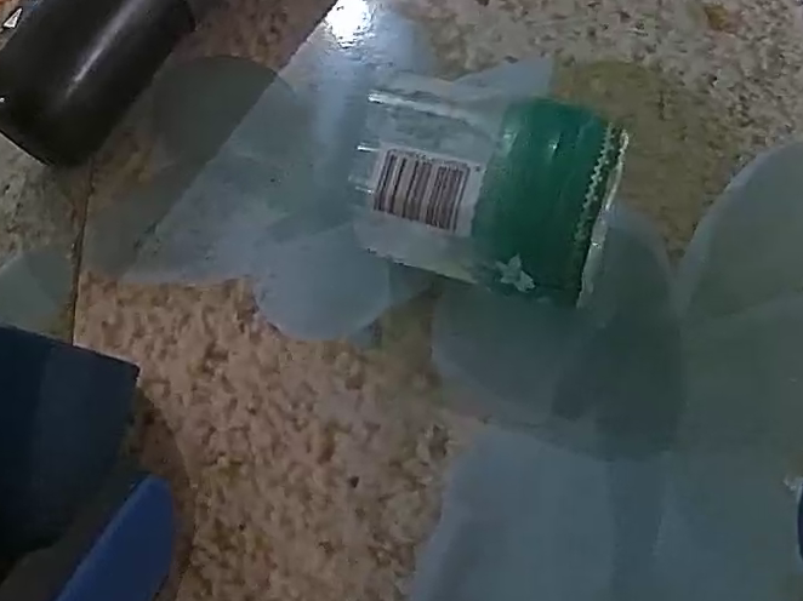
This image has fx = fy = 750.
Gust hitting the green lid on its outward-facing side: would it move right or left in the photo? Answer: Left.
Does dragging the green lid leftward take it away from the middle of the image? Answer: No.
